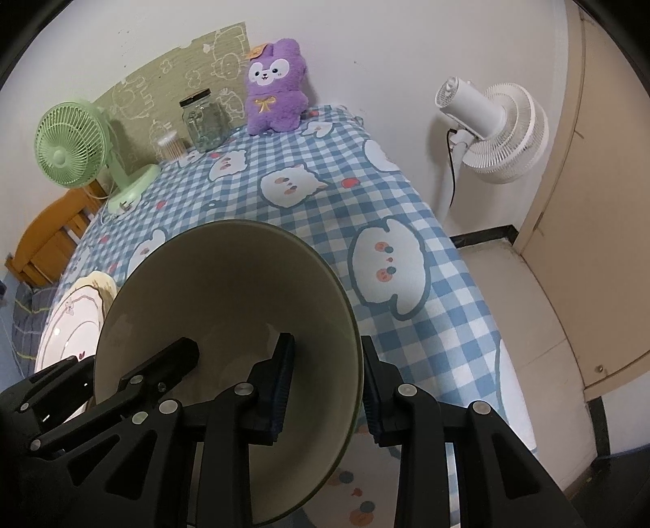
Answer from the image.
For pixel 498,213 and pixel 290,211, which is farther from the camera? pixel 498,213
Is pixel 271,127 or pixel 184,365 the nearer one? pixel 184,365
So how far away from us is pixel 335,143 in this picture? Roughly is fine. 36cm
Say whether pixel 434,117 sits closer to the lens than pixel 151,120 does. nope
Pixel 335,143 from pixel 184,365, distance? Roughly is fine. 37cm
